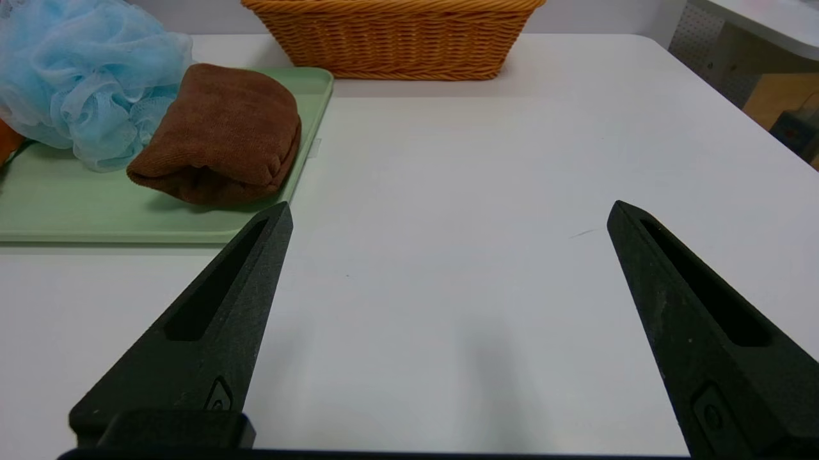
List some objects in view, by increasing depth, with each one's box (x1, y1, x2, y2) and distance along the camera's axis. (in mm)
black plastic part: [608, 201, 819, 459], 67 mm
black plastic part: [69, 203, 292, 448], 69 mm
brown folded towel: [127, 64, 301, 206], 255 mm
blue mesh bath sponge: [0, 0, 191, 172], 290 mm
green tray: [0, 68, 333, 243], 299 mm
orange object: [0, 120, 25, 167], 334 mm
brown wicker basket: [242, 0, 546, 80], 410 mm

